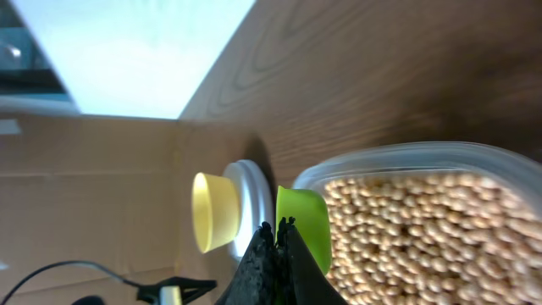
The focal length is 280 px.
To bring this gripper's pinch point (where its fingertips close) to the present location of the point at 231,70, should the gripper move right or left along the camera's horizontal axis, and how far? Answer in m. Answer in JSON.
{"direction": "left", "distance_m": 0.074}

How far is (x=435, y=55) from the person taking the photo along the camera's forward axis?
0.184 meters

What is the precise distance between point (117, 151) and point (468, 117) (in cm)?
113.1

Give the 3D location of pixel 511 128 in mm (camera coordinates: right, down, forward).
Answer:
(131, -12, 146)

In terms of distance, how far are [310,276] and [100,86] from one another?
913 millimetres

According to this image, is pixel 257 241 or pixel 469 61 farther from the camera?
pixel 469 61

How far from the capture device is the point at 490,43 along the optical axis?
15.5cm

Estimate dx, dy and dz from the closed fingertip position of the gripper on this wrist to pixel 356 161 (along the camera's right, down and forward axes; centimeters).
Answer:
(5.0, -2.9, 6.2)

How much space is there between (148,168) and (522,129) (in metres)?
1.134

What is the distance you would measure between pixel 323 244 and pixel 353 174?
0.206 ft

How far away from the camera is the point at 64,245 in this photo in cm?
94.6

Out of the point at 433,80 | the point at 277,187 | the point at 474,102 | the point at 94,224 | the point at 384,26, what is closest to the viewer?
the point at 474,102

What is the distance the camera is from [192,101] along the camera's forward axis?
2.894ft

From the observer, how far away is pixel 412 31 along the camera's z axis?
19.9 cm

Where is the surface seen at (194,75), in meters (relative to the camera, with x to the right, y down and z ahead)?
(-0.201, -0.204, 0.746)

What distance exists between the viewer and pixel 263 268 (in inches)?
2.79

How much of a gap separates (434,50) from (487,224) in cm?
11.9

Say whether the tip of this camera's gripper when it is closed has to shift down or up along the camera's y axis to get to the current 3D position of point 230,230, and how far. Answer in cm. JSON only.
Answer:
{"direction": "down", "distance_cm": 7.6}

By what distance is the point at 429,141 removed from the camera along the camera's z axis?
18.6 centimetres

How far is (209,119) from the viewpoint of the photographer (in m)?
0.691

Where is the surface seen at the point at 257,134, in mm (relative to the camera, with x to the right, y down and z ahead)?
(-18, -27, 438)

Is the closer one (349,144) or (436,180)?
(436,180)

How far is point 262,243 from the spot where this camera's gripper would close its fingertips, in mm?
13

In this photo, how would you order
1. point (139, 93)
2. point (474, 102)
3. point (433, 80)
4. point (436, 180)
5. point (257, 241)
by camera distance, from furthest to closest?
1. point (139, 93)
2. point (433, 80)
3. point (474, 102)
4. point (436, 180)
5. point (257, 241)

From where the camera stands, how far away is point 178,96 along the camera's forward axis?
2.930ft

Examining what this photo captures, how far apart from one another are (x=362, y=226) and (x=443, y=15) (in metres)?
0.148

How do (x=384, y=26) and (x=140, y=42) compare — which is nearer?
(x=384, y=26)
